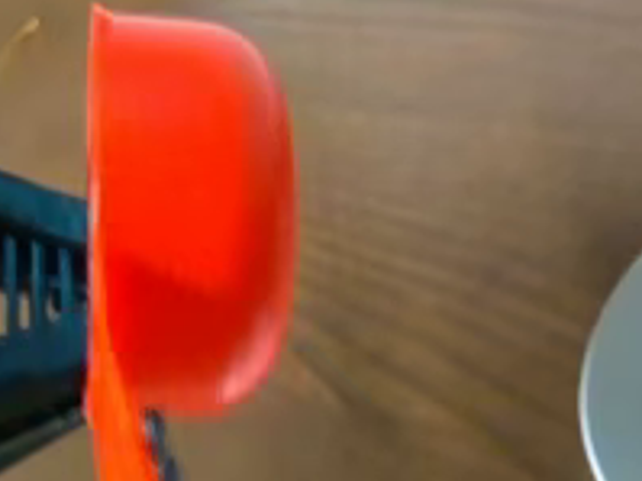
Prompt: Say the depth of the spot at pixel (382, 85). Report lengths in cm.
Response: 53.9

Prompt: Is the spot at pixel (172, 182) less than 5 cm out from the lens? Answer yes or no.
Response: No

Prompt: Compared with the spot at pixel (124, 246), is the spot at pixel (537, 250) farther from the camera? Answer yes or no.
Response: Yes

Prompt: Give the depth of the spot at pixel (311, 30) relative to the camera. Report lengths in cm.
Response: 61.8

